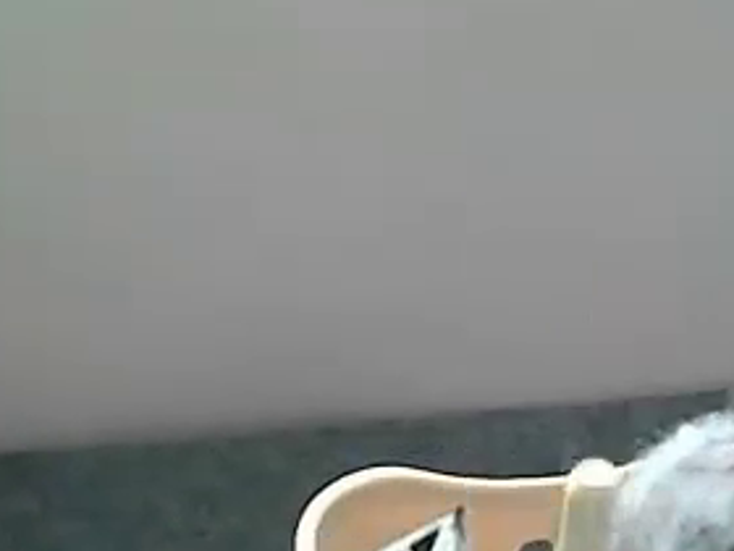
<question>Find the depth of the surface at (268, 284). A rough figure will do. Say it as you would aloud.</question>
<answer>Four hundred thirty millimetres</answer>
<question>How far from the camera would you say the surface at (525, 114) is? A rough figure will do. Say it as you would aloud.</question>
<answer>Four hundred ten millimetres</answer>
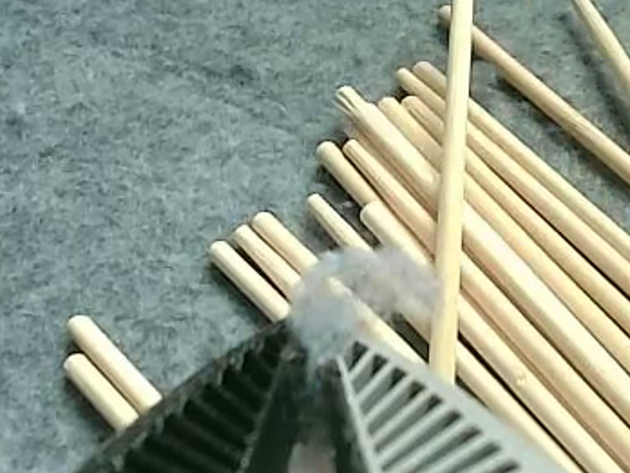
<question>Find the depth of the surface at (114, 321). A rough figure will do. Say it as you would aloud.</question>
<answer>One hundred ninety-one millimetres</answer>
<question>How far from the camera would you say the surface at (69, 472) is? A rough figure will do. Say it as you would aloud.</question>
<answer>One hundred seventy-six millimetres</answer>
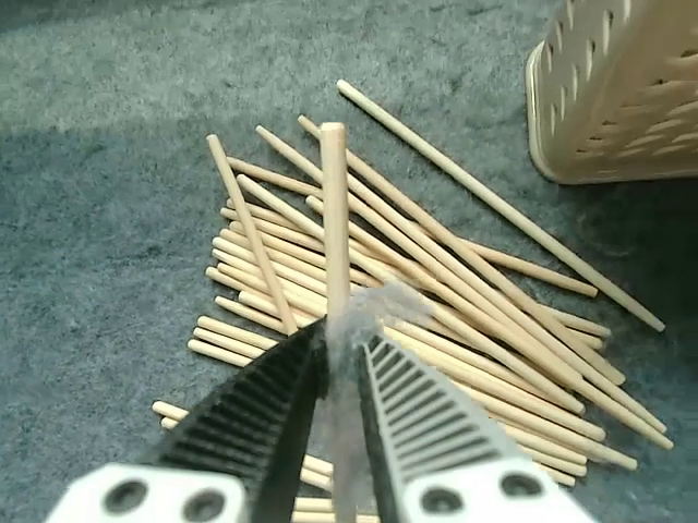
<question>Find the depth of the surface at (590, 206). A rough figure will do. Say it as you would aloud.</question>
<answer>Two hundred thirty-three millimetres</answer>
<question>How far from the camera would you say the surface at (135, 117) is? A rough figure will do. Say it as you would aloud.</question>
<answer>Two hundred seventy-six millimetres</answer>
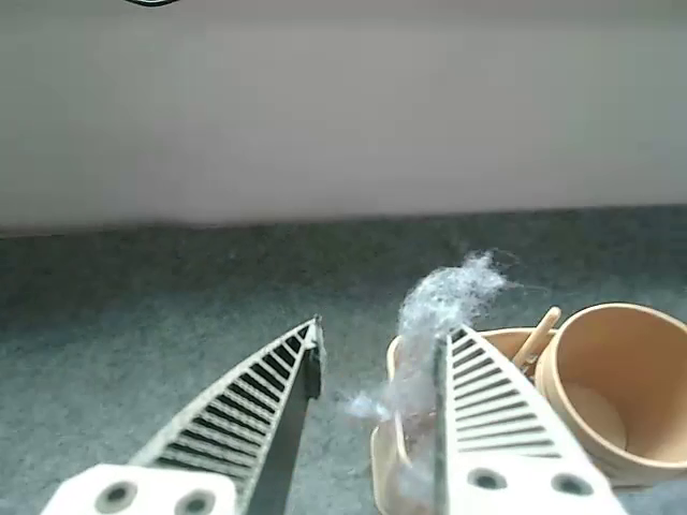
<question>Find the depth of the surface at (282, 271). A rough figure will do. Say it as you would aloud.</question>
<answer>Four hundred sixty-seven millimetres</answer>
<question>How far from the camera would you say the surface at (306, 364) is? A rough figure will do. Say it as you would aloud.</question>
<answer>One hundred twenty-four millimetres</answer>
